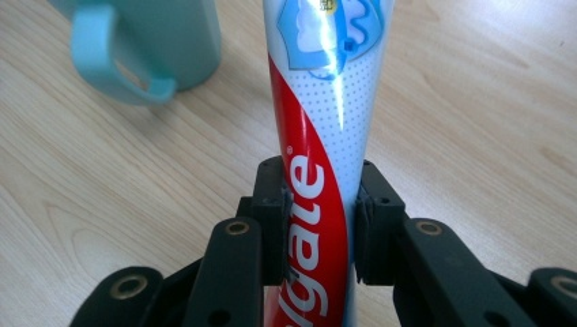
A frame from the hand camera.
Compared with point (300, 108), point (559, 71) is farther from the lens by 140 millimeters.
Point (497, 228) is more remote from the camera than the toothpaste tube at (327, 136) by 112 millimeters.
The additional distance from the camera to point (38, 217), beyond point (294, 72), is 128 millimeters.
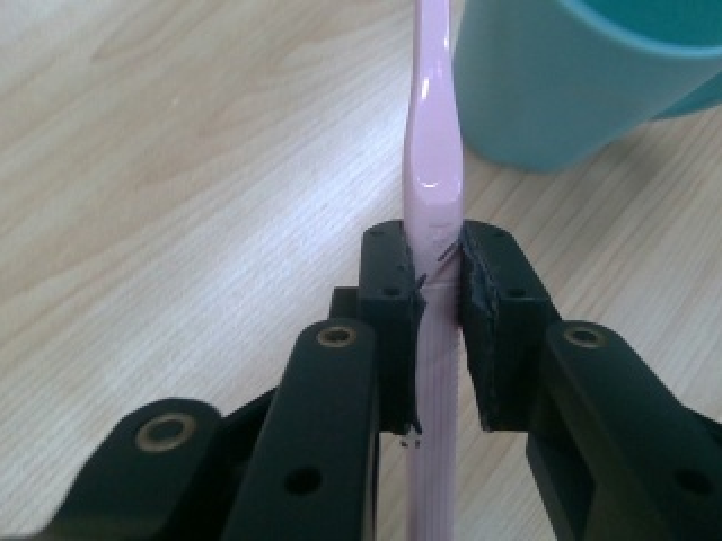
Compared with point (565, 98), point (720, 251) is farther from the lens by 67 millimeters.
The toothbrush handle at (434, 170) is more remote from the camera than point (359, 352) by 25 millimeters.
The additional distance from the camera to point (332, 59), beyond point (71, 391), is 30 millimeters.
